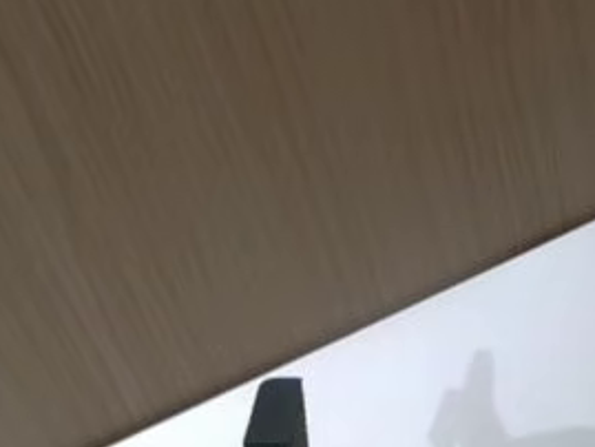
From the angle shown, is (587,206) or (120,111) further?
(587,206)

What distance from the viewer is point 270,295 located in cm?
39.8

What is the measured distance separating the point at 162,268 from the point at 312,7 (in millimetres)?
124

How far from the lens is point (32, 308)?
36.7 cm

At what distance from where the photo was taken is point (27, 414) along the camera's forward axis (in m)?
0.385

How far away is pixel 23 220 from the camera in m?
0.352

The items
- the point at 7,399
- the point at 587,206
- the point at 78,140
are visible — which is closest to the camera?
the point at 78,140

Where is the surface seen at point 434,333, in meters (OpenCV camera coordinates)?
(0.063, 0.050, 0.396)

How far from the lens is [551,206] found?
430 millimetres

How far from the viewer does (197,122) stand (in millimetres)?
358

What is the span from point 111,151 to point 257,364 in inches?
4.78

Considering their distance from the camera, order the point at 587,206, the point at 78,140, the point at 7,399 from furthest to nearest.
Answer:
the point at 587,206 → the point at 7,399 → the point at 78,140

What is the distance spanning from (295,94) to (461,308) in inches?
5.01

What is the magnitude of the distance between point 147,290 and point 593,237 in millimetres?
214

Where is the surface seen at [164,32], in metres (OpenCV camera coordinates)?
(-0.048, -0.072, 0.340)

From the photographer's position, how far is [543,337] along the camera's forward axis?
367mm

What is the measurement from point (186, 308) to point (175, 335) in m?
0.013

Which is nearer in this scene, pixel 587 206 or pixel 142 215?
pixel 142 215

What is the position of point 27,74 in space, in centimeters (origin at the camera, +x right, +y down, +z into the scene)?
(-9.4, -5.3, 33.2)

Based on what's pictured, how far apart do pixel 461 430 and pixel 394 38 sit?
16.4 centimetres

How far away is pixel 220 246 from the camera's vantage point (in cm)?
38.2

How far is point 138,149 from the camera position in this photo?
0.354 meters
